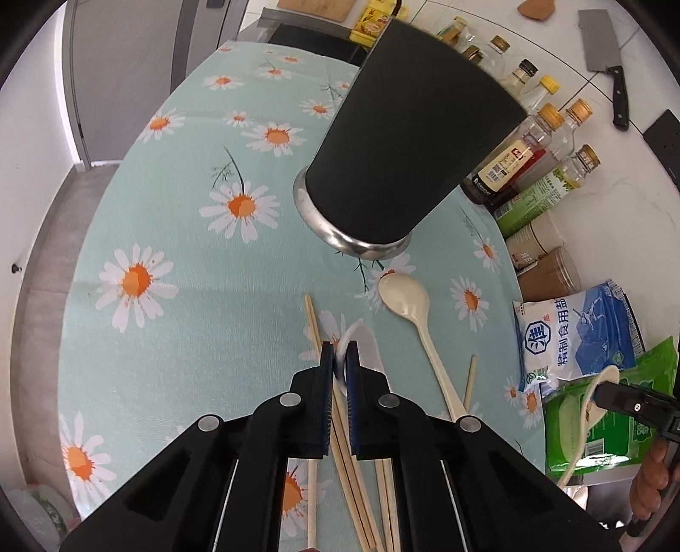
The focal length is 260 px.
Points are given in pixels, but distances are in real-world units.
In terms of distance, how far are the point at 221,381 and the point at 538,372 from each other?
0.313m

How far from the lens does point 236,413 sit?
0.130 metres

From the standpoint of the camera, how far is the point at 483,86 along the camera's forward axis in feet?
0.279

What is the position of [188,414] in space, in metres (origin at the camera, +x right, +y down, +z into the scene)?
(-0.087, 0.074, 0.118)

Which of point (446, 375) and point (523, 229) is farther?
point (523, 229)

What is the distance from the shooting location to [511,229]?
12.66 inches

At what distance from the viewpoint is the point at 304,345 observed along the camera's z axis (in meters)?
0.164

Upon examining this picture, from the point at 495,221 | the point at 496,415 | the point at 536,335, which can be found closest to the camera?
the point at 496,415

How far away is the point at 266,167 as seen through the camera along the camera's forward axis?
21.4cm

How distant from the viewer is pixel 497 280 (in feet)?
0.935

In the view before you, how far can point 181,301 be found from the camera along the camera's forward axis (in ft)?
0.467

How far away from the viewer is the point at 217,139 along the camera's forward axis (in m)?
0.206

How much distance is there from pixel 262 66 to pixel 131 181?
0.316 m

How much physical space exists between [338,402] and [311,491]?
63 millimetres

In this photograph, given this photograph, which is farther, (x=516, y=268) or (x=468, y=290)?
(x=516, y=268)

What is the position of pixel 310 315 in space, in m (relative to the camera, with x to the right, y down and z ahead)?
(-0.021, 0.021, 0.174)

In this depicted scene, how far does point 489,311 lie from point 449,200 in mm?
154

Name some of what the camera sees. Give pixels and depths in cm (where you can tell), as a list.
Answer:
- long-handled cream plastic spoon [419,319]: 19.6 cm
- translucent white plastic spoon [361,346]
